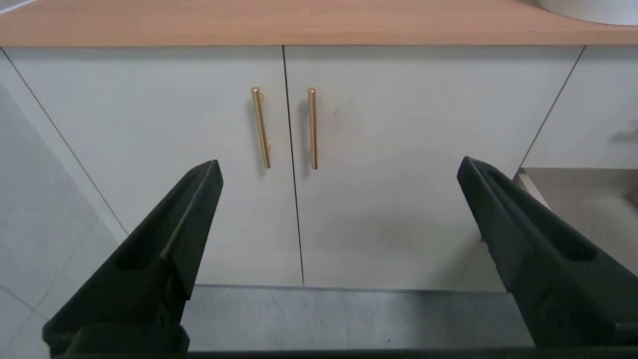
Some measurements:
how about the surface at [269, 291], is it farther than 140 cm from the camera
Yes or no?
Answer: No.
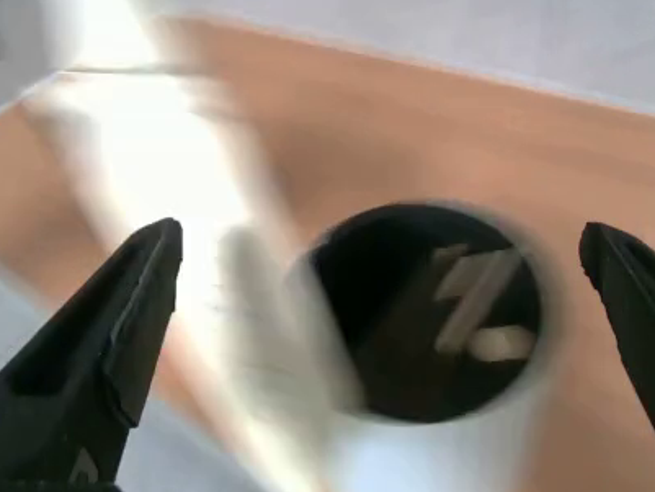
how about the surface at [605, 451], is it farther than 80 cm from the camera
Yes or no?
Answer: No.
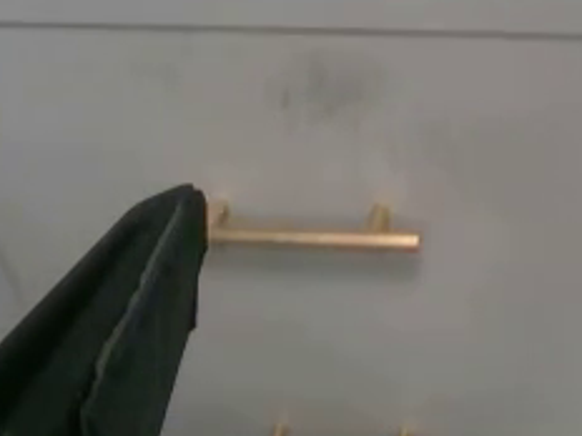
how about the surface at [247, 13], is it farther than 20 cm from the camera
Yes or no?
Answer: Yes.
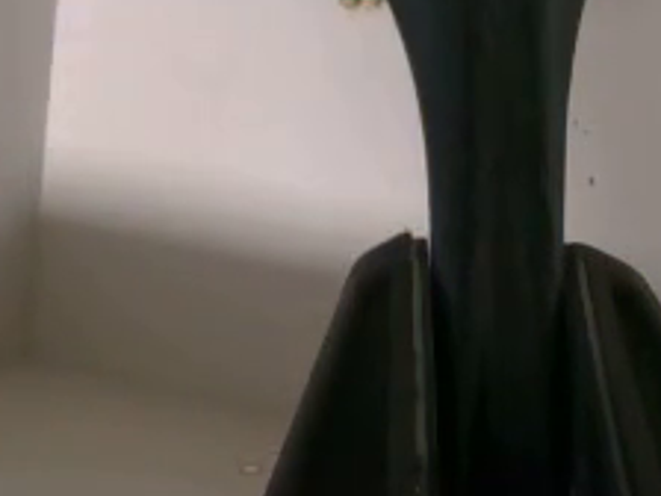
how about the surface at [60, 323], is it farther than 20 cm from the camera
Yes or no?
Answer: Yes.
